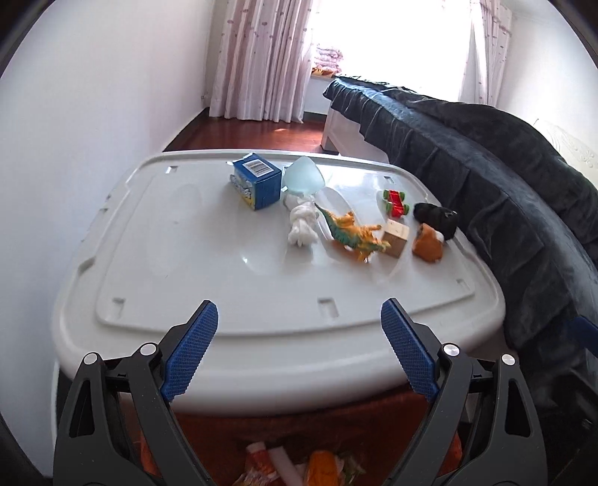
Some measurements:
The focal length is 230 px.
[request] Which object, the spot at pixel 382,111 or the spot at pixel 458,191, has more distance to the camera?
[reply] spot at pixel 382,111
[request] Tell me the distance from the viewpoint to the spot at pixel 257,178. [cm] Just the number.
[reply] 29.5
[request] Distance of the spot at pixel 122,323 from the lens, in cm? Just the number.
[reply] 16.4
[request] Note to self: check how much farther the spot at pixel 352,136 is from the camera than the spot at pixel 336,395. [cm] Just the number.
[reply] 83.8
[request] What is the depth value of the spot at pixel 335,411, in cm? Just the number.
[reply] 19.1
